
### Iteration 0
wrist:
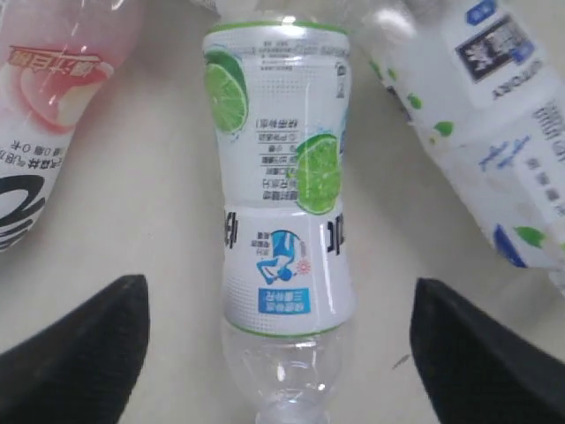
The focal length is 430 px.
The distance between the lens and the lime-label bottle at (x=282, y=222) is nineteen centimetres.
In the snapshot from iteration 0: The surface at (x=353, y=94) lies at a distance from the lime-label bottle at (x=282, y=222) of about ten centimetres.

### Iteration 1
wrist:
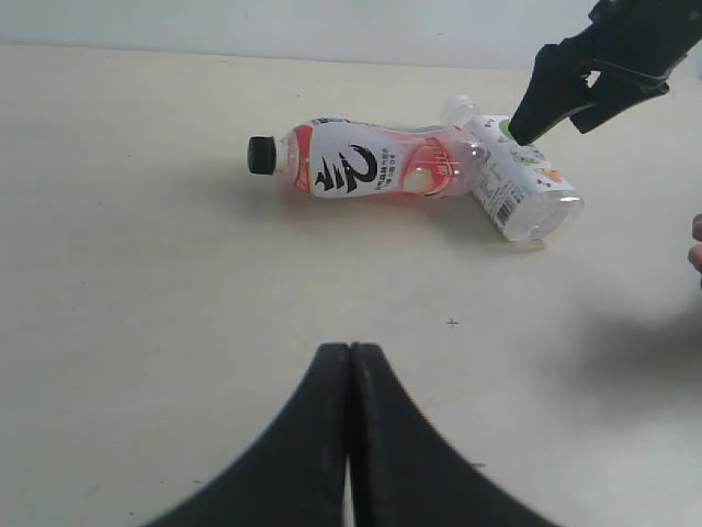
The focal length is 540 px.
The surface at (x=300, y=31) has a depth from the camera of sixty-one centimetres.
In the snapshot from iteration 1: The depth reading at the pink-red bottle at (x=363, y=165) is forty-four centimetres.
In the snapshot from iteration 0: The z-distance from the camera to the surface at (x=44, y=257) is twenty-eight centimetres.

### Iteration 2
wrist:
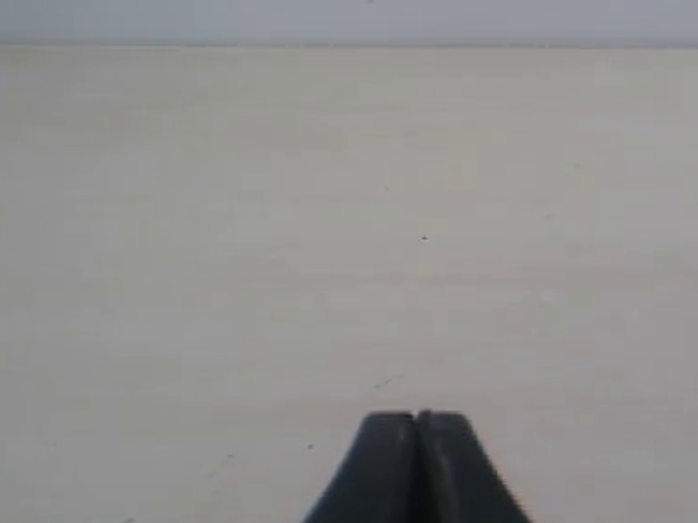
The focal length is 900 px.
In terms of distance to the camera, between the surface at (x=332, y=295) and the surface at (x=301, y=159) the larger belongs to the surface at (x=301, y=159).
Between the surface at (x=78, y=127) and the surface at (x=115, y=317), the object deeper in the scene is the surface at (x=78, y=127).
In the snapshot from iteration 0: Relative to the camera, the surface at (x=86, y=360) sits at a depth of eight centimetres.
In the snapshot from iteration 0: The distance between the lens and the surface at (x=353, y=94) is twenty-four centimetres.
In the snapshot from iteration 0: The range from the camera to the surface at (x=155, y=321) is twenty-eight centimetres.
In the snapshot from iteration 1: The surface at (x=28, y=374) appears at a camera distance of thirty-one centimetres.
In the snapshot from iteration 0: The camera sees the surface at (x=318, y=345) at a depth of twenty centimetres.
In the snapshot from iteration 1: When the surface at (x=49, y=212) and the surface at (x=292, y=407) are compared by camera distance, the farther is the surface at (x=49, y=212).
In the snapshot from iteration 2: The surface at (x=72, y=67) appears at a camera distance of sixty-six centimetres.
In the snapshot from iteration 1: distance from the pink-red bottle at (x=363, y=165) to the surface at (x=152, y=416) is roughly twenty-four centimetres
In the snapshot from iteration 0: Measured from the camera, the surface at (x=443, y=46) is eighteen centimetres away.
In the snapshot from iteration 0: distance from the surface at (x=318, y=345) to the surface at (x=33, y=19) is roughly nineteen centimetres
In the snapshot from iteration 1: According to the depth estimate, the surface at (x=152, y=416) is thirty-one centimetres from the camera.
